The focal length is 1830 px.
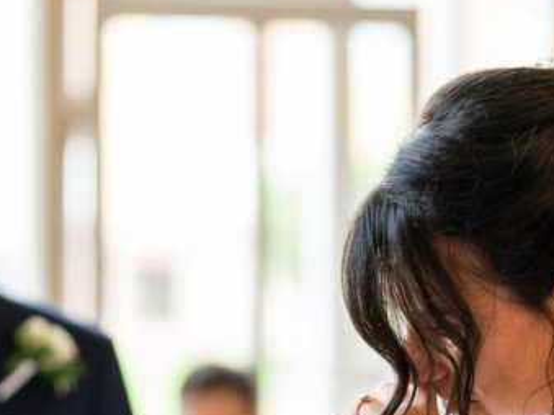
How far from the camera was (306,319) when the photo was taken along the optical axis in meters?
6.33

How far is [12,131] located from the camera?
18.0ft

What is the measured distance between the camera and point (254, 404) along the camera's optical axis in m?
4.87

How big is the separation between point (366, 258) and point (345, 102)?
15.5 feet

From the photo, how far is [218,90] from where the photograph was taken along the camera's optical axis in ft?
19.6

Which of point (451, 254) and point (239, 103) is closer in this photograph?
point (451, 254)

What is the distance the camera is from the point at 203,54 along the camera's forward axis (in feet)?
19.5

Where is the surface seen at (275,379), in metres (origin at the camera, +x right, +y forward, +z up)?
(-0.01, 6.24, -0.59)

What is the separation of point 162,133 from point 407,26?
1073mm

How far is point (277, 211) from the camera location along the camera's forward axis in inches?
243

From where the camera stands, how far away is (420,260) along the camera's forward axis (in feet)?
5.31

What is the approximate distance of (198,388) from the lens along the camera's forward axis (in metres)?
4.80

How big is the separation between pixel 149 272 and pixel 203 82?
644mm

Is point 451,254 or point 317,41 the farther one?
point 317,41

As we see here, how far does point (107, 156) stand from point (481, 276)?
4.12 metres

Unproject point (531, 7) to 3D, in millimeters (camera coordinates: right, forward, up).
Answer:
(1032, 7499, 810)

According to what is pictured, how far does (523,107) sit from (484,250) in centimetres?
14

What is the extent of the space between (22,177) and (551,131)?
4.01 meters

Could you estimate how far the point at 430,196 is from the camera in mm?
1619

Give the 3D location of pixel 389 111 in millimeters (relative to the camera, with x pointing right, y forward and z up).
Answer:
(395, 6461, 335)
